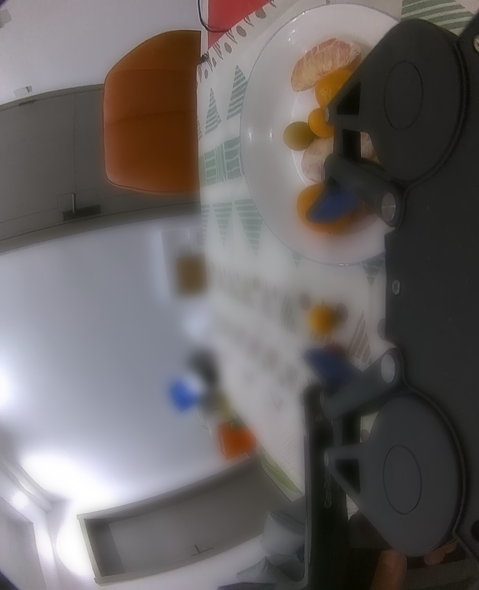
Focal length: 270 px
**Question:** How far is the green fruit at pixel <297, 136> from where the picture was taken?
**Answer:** Maybe 202 millimetres.

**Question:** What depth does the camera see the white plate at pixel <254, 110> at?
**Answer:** 224 millimetres.

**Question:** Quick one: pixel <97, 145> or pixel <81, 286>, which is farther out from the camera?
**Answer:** That's pixel <81, 286>.

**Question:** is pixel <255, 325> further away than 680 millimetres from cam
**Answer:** no

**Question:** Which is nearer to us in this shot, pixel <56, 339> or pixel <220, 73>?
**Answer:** Pixel <220, 73> is closest.

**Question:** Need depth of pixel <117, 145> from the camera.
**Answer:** Pixel <117, 145> sits about 587 millimetres away.

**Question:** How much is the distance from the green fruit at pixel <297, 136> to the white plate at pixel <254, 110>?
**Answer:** They're about 59 millimetres apart.

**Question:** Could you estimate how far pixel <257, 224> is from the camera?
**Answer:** Looks like 323 millimetres.

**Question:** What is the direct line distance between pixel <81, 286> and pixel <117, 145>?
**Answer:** ~1131 millimetres

